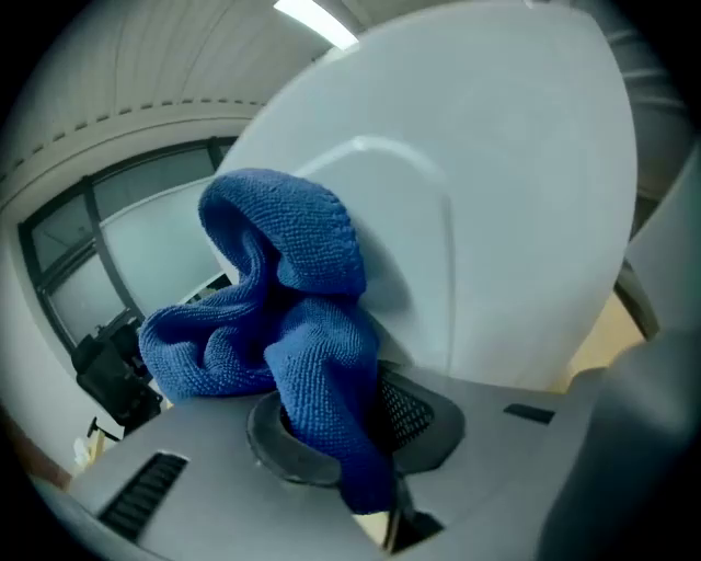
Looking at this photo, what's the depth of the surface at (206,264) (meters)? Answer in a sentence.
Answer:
Seen from the camera, the surface at (206,264) lies at a depth of 1.710 meters.
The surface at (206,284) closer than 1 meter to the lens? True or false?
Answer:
false
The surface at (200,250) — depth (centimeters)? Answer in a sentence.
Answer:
Measured from the camera, the surface at (200,250) is 164.3 centimeters away.
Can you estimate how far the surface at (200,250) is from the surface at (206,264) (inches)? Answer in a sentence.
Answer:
The direct distance between the surface at (206,264) and the surface at (200,250) works out to 7.7 inches.
